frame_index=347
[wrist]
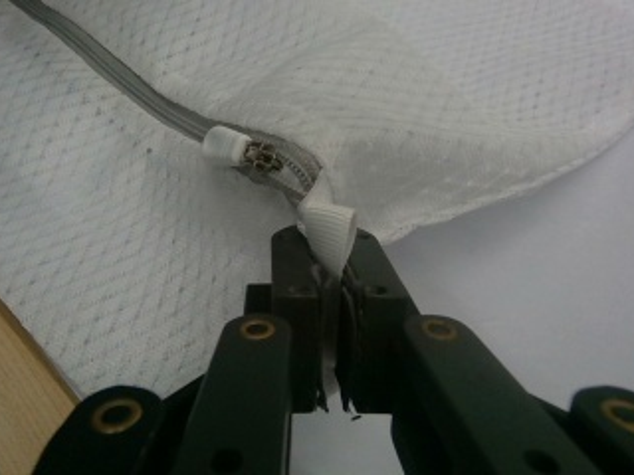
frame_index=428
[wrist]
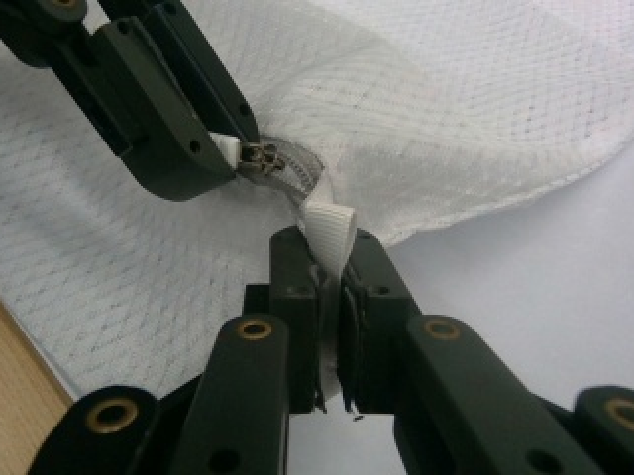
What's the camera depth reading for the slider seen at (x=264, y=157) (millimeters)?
121mm.
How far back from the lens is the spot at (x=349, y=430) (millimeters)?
142mm.
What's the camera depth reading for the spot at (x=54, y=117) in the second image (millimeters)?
168mm.
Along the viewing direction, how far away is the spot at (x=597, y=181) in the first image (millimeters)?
194mm.
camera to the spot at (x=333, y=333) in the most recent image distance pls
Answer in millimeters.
90mm.
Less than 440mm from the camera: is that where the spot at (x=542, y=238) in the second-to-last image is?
Yes.
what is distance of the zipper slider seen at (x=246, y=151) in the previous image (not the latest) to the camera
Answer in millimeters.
112mm.
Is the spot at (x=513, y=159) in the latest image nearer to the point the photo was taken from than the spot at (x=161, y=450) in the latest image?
No.
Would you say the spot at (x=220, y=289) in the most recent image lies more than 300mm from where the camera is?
No.
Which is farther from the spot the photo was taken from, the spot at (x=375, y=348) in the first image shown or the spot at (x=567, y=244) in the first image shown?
The spot at (x=567, y=244) in the first image shown.
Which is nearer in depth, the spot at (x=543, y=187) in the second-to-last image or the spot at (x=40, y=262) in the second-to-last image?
The spot at (x=40, y=262) in the second-to-last image.
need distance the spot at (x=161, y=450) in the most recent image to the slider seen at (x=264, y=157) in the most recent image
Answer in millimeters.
83mm.
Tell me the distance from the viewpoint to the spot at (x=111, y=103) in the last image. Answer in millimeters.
111mm.
